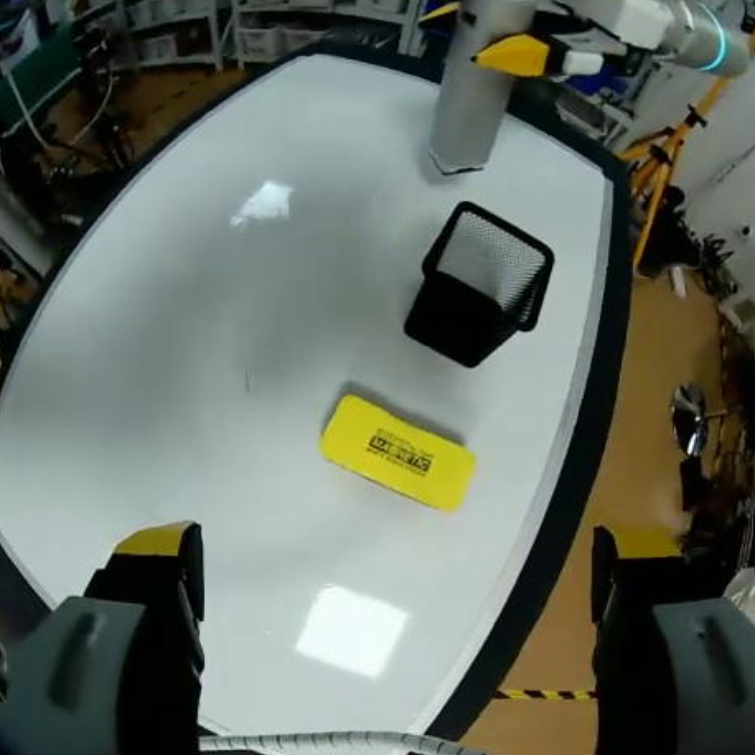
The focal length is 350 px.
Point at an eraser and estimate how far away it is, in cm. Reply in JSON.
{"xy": [398, 449], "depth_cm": 24.2}
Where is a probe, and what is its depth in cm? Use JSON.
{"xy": [470, 93], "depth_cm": 18.5}
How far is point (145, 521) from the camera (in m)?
0.220
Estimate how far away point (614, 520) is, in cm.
109.6
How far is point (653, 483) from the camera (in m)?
1.160
